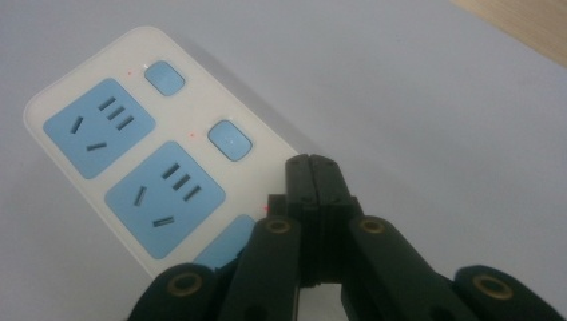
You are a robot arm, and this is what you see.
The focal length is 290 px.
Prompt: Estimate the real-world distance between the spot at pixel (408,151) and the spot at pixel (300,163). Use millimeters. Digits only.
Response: 75

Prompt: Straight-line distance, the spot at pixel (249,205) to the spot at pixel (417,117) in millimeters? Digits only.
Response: 106

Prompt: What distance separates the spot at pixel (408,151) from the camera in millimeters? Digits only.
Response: 151

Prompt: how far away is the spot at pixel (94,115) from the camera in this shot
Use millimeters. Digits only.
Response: 120

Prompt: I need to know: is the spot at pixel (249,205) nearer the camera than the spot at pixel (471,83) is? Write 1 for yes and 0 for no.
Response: 1

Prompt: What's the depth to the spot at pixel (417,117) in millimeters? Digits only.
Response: 157

